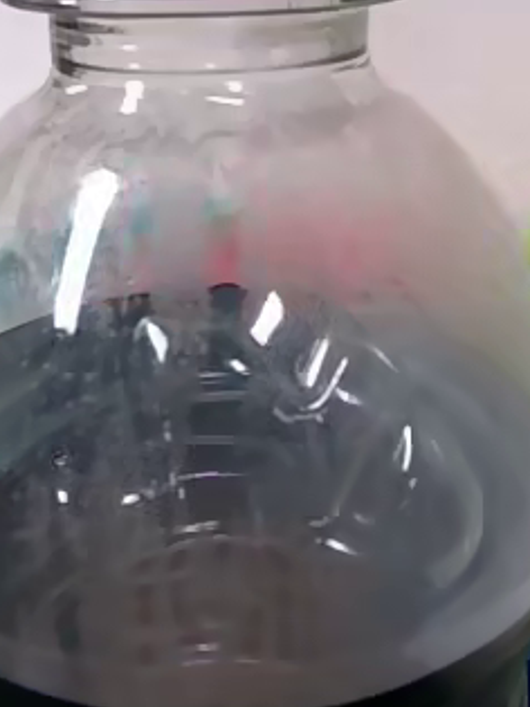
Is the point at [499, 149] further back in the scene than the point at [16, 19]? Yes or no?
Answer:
No
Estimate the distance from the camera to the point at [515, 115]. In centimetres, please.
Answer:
44.5
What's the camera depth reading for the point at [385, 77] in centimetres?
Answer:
47.2
